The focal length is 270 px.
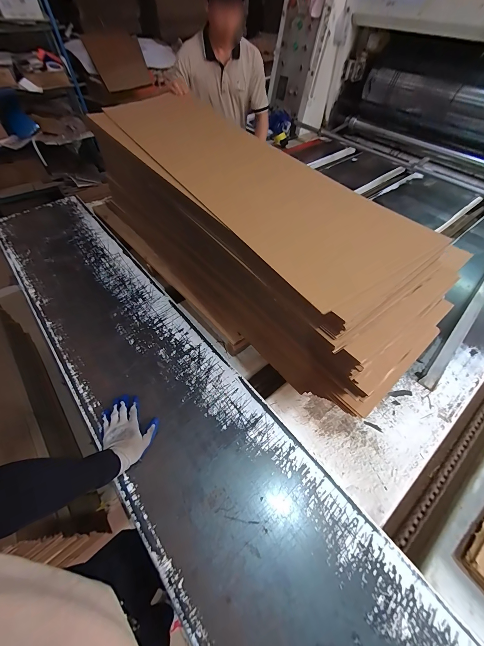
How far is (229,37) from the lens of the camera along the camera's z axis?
0.95 metres

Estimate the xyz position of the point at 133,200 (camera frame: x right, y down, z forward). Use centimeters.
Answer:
(-33.3, -37.4, 81.4)

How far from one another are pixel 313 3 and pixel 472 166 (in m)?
1.14

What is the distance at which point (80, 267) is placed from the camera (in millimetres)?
832

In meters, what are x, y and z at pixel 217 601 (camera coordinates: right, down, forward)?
(-0.042, 0.472, 0.452)

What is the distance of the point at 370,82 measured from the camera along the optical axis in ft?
4.85

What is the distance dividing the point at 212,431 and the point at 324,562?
317 mm

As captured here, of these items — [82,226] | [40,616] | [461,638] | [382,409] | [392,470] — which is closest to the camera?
[40,616]

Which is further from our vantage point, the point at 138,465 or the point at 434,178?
the point at 434,178

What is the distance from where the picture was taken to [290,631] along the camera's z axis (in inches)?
17.38

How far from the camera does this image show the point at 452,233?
1133mm

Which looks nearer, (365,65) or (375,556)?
(375,556)

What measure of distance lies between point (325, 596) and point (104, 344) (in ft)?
2.31

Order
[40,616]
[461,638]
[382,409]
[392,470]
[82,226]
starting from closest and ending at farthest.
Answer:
[40,616], [461,638], [392,470], [382,409], [82,226]

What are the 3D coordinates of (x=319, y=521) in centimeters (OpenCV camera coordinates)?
(15.3, 39.4, 52.7)

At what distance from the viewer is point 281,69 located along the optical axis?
5.012 ft

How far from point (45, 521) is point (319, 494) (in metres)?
0.63

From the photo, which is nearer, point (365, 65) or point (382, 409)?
point (382, 409)

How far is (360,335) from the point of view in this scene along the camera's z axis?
0.48 metres

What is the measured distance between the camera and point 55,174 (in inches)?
67.62

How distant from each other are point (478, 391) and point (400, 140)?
1539 mm

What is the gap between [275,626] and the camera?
445 millimetres

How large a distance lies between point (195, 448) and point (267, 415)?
0.589 ft
